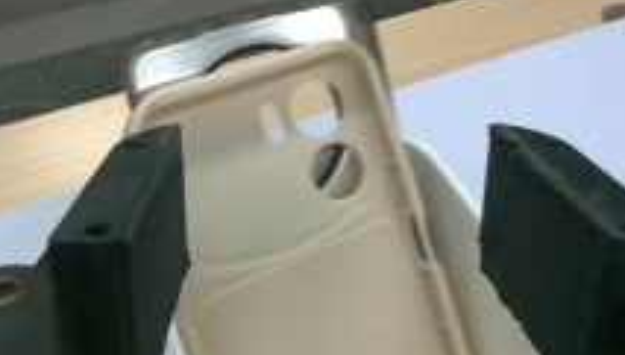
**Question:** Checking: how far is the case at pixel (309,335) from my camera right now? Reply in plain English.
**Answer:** Approximately 197 millimetres.

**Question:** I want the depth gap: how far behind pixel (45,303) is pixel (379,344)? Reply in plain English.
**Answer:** Depth difference is 139 millimetres.

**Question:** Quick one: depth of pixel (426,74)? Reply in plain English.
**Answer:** The camera is 433 millimetres from pixel (426,74).

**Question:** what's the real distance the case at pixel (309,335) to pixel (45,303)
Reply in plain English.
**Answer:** Estimated: 138 millimetres.

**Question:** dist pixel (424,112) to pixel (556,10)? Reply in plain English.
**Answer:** About 194 millimetres.

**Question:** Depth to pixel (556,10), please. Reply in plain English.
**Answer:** 490 millimetres from the camera.

